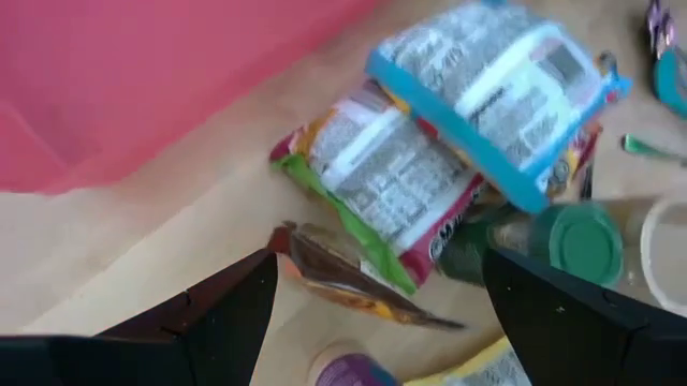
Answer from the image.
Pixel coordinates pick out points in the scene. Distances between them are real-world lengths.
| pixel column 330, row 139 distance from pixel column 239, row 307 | 13 centimeters. |
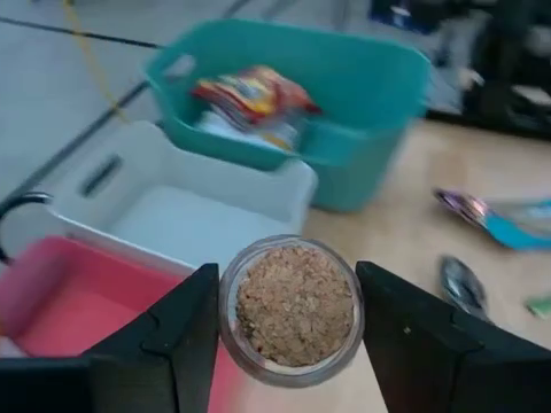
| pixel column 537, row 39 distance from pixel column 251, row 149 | 36 centimeters. |
